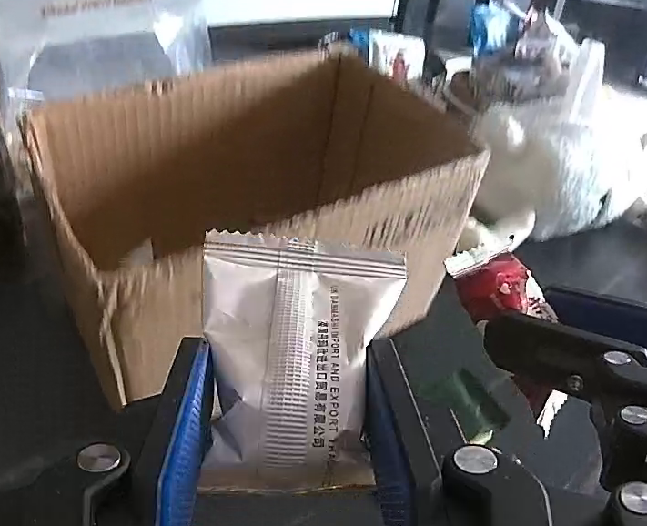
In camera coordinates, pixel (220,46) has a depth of 1484 millimeters.
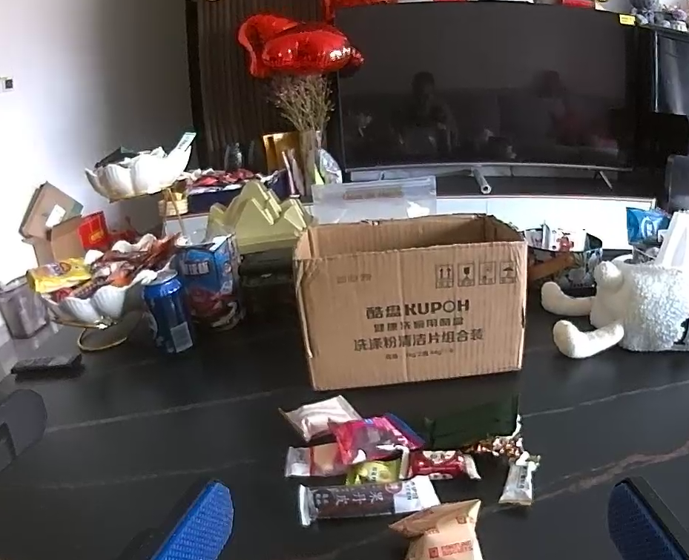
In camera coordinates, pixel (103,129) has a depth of 2755 millimeters.
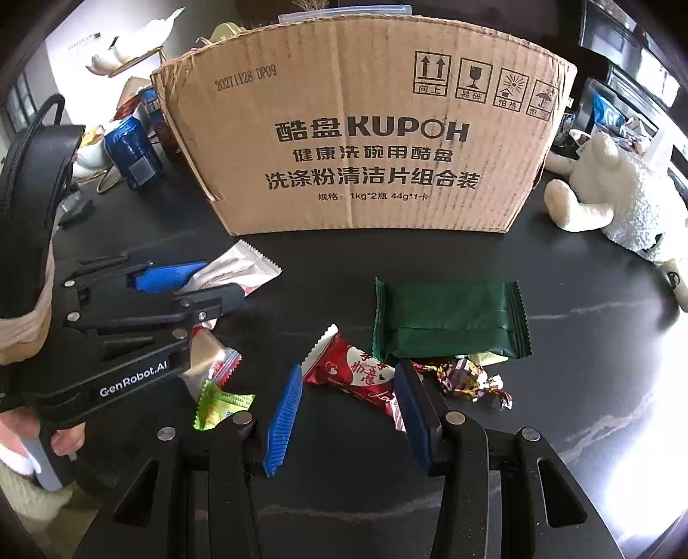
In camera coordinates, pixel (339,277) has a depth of 178 millimeters.
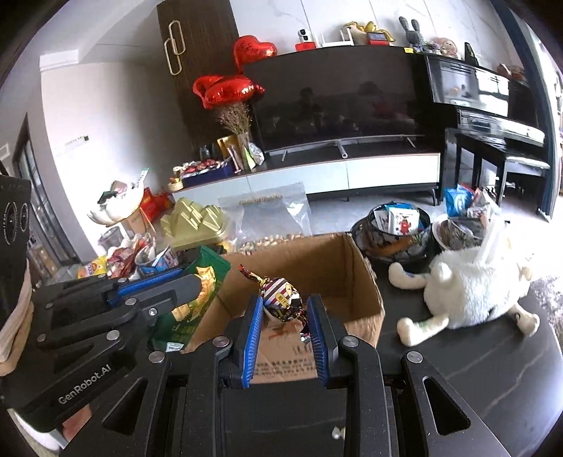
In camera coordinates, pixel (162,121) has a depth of 2555 millimeters.
